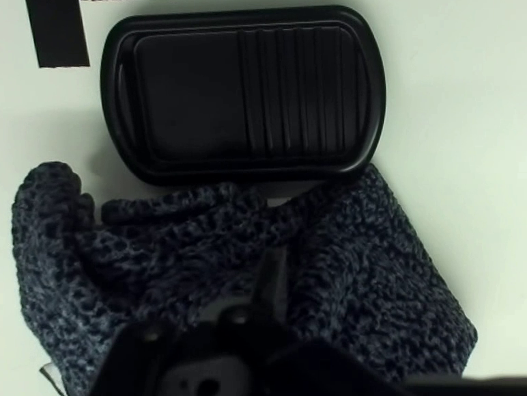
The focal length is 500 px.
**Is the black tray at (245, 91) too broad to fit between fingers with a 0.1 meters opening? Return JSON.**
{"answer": true}

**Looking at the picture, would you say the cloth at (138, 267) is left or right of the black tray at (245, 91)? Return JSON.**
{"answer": "left"}

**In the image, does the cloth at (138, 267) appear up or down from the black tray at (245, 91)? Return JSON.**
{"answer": "down"}

